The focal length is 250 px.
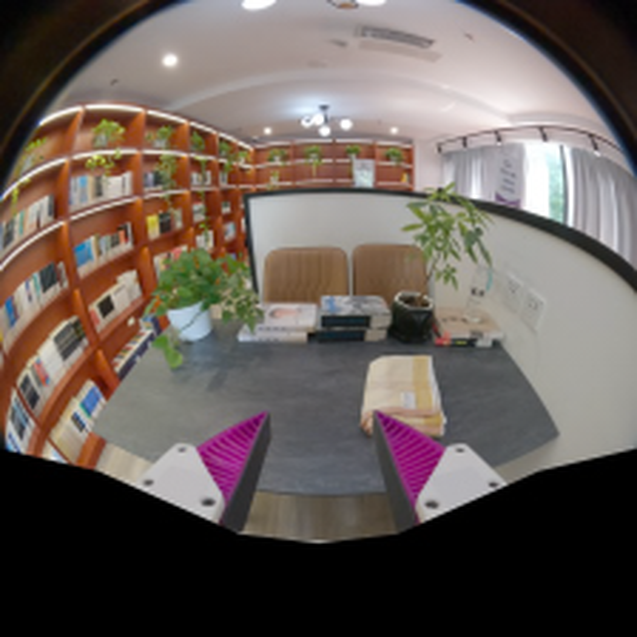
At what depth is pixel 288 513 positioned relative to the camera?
840 millimetres

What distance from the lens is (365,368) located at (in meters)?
0.62

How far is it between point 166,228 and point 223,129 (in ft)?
6.71

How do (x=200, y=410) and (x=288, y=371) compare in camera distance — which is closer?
(x=200, y=410)

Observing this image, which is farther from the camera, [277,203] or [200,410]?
[277,203]

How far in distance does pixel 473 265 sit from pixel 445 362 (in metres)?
0.51

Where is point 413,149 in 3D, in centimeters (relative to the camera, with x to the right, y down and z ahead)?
(184.6, -328.2, 375.2)

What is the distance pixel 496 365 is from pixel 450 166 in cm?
445.4

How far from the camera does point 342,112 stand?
258.6 cm

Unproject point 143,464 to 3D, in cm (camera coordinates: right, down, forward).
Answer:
(-113.1, 94.9, 105.8)

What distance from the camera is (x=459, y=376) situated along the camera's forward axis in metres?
0.56

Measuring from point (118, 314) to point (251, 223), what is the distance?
1291mm

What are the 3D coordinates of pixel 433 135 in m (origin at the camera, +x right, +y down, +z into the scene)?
(2.001, -3.189, 3.076)

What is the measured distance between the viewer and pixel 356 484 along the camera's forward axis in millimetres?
351

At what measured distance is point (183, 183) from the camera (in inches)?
81.21

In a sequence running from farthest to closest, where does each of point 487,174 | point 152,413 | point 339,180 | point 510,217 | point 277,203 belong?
point 339,180 → point 487,174 → point 277,203 → point 510,217 → point 152,413

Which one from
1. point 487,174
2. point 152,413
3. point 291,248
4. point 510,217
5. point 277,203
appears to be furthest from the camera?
point 487,174

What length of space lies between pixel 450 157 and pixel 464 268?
398.0 centimetres

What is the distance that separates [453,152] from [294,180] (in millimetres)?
3125

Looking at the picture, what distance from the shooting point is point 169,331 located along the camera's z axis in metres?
0.79

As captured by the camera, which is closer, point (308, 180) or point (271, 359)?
point (271, 359)

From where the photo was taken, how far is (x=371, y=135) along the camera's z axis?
148.34 inches

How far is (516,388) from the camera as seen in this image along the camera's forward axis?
0.49 m
